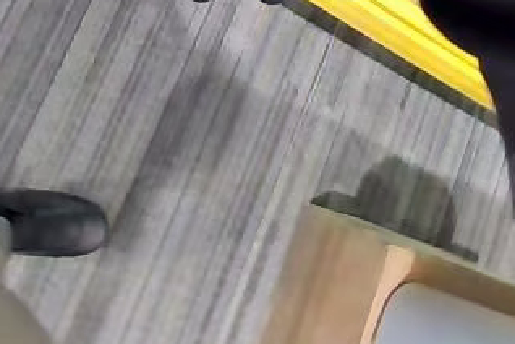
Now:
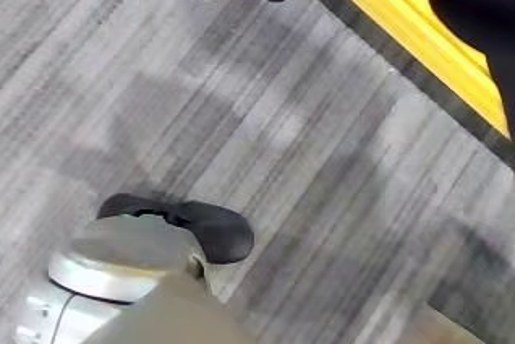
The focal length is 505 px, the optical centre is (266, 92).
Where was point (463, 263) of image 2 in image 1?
[338, 154]
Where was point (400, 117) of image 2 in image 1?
[244, 23]
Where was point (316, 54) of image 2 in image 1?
out of view
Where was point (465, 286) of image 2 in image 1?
[344, 175]
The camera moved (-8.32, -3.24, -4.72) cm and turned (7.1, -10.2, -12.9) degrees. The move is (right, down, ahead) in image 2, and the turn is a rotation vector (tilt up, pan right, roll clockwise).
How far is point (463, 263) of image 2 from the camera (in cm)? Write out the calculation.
Same point in image 1: (338, 154)
Lens distortion: small
Corrected for the turn = (338, 154) rotated by (-7.1, 10.2, 12.9) degrees = (411, 249)
Shift in x = 411 − 463 = -52 px
Pixels from centre = 411 − 266 = 145 px
Depth = (focal length × move right − pixels from centre × move ahead) / shift = (505 × (-8.32) − 145 × (-4.72)) / (-52) = (-4201.6 − (-684.4)) / (-52) = -3517.2 / (-52) = 67.6 cm
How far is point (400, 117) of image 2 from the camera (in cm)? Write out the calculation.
Same point in image 1: (244, 23)
Lens distortion: small
Corrected for the turn = (244, 23) rotated by (-7.1, 10.2, 12.9) degrees = (342, 92)
Shift in x = 342 − 400 = -58 px
Pixels from centre = 342 − 266 = 76 px
Depth = (focal length × move right − pixels from centre × move ahead) / shift = (505 × (-8.32) − 76 × (-4.72)) / (-58) = (-4201.6 − (-358.72)) / (-58) = -3842.88 / (-58) = 66.3 cm
